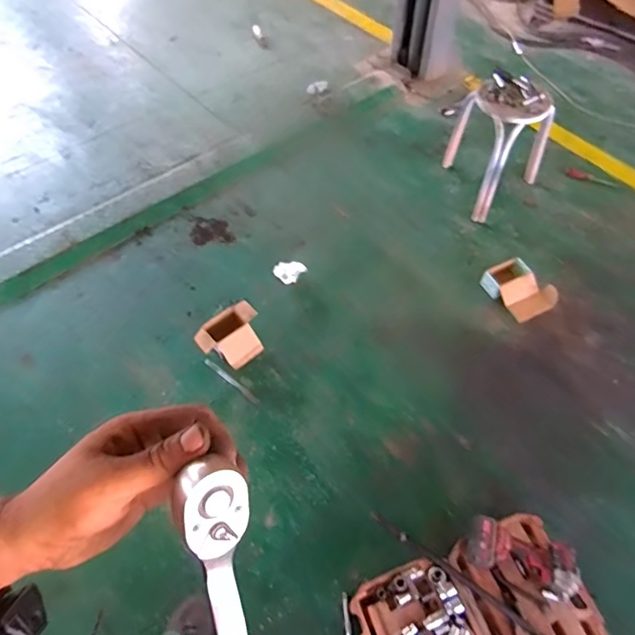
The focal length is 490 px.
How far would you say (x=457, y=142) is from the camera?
2160 millimetres

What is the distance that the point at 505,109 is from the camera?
69.69 inches

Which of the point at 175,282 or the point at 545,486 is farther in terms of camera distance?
the point at 175,282

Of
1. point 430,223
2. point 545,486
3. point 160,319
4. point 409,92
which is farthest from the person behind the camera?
point 409,92

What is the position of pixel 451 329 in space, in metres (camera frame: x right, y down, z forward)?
(0.467, 0.043, 1.698)

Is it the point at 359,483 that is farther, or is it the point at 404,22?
the point at 404,22

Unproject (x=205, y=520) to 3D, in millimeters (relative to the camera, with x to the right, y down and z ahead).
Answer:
(-63, 113, 271)

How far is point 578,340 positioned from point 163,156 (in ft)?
6.162

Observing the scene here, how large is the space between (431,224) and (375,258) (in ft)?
1.002

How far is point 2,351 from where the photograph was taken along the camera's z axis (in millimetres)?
1686

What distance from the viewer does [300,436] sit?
5.003ft

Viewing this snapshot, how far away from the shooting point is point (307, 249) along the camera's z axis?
1.993 metres

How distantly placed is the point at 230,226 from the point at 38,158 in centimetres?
98.2

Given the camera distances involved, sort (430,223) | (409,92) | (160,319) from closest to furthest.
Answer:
(160,319)
(430,223)
(409,92)

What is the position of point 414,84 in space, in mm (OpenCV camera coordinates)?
(500, -1201, 2507)

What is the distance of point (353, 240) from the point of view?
80.08 inches

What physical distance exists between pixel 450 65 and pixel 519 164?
72.5 cm

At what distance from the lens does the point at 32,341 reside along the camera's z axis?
171.5 cm

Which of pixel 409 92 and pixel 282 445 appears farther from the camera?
pixel 409 92

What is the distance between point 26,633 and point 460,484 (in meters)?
1.276

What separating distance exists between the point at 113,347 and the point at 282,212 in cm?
88.9

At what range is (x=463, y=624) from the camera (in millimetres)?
1210

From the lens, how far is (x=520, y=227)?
6.477 ft
